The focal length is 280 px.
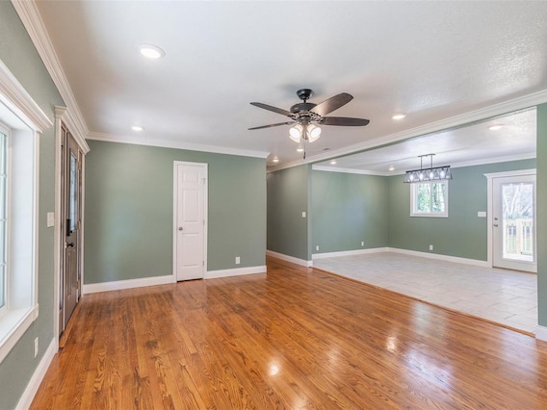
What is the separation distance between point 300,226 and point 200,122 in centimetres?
364

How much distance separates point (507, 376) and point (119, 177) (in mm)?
5198

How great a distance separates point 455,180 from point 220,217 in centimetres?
579

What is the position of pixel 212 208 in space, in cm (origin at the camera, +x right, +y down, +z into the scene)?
(-115, 6, 522)

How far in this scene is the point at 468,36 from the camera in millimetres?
1859

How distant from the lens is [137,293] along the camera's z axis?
14.1 ft

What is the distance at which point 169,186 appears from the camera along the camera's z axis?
486 cm

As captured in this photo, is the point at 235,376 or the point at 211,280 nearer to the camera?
the point at 235,376

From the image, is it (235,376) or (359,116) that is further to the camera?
(359,116)

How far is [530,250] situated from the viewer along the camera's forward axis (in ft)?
18.5

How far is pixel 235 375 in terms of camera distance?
2168 mm

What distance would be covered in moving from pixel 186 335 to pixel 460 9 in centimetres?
344

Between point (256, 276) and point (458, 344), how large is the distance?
3.43m

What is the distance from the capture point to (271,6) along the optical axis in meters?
1.60

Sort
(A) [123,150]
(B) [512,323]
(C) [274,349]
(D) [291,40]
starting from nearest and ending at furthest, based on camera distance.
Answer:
(D) [291,40], (C) [274,349], (B) [512,323], (A) [123,150]

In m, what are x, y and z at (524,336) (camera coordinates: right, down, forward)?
(2.59, 1.36, 2.83)

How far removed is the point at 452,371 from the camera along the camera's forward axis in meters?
2.20

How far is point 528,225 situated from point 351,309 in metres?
4.83

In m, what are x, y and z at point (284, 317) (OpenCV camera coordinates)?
(0.13, 1.36, 3.36)

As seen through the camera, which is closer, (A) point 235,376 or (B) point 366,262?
(A) point 235,376

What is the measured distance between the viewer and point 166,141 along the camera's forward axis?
15.7 feet

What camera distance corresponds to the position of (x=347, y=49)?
6.64 feet

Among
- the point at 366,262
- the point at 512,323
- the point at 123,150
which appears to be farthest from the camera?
the point at 366,262
